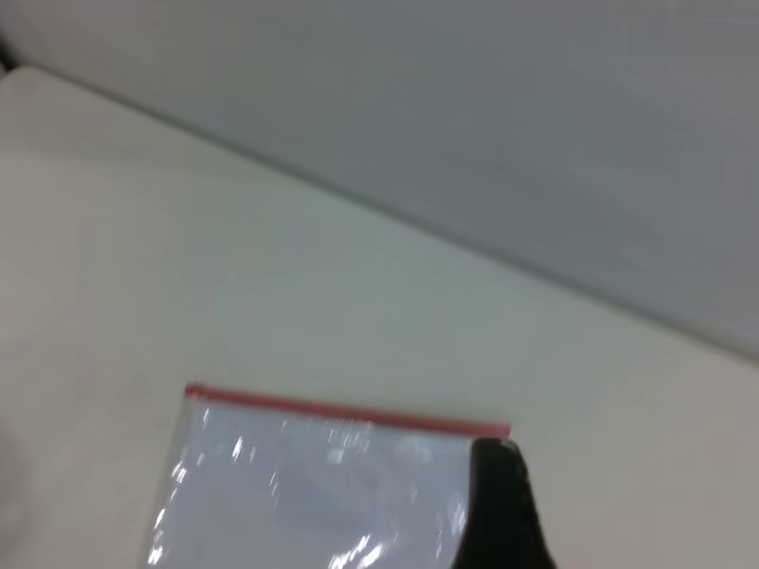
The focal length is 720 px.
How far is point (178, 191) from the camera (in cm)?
83.1
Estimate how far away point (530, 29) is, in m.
0.482
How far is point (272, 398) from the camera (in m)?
0.709
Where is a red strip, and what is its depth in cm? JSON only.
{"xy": [196, 390], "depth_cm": 71.4}
